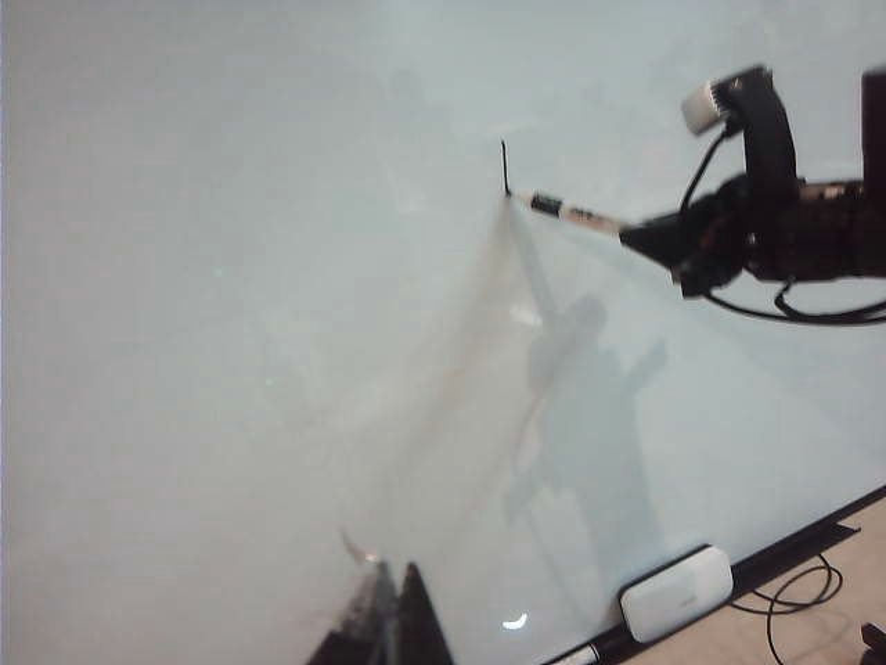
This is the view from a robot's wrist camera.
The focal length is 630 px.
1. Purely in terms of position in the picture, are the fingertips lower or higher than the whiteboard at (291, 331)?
Lower
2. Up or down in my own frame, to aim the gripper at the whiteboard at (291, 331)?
Down
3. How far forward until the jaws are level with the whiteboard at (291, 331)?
~39 cm
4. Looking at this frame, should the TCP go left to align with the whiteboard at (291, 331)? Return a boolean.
True
